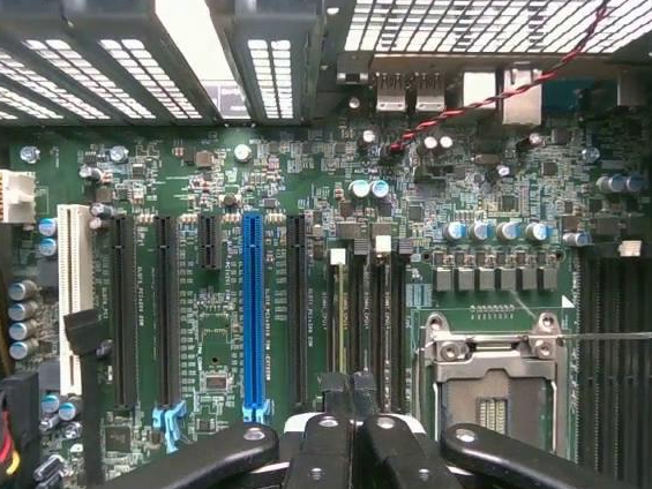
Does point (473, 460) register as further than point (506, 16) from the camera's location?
No

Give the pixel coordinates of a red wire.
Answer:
(500, 97)

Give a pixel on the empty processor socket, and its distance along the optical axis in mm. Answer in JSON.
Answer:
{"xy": [491, 392], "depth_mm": 223}

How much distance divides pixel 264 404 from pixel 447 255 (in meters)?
0.113

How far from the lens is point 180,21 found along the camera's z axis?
11.4 cm

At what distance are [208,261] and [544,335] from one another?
0.167 metres

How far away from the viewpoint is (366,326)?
0.220m

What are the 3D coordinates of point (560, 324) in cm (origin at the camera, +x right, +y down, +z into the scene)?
(11.6, 4.0, 22.7)

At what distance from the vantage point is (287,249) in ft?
0.697

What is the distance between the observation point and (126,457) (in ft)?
0.710

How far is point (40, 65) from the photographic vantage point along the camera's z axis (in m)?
0.135

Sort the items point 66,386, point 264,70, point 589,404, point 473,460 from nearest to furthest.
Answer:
point 473,460, point 264,70, point 66,386, point 589,404

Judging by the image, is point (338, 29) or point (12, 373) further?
point (12, 373)

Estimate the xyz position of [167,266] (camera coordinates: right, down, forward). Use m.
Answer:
(-0.073, 0.010, 0.207)

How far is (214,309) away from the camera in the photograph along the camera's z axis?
21.7 cm

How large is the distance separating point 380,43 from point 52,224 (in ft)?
0.538

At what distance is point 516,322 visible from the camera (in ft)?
0.740

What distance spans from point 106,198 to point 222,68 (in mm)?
101

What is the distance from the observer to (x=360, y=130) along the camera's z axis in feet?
0.720
